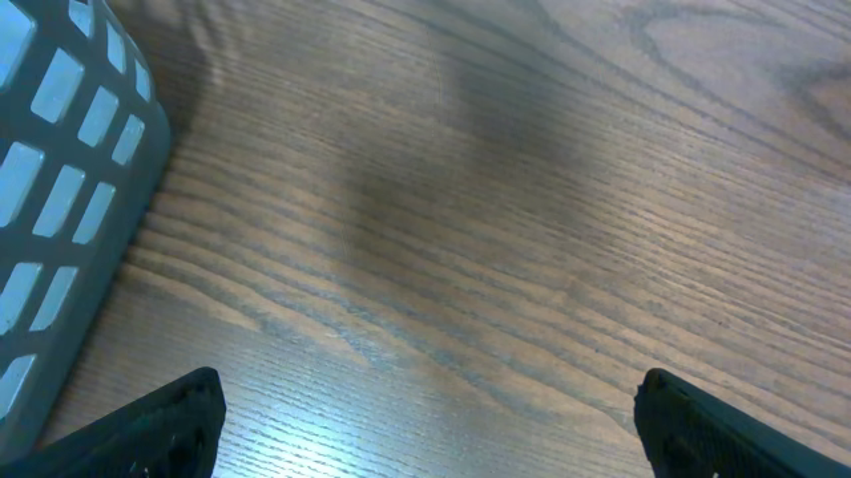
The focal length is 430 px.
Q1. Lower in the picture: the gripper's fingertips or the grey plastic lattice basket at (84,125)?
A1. The gripper's fingertips are lower in the picture.

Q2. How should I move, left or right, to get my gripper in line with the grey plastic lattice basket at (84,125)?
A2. The answer is left.

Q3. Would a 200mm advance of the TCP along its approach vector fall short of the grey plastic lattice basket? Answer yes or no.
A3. no

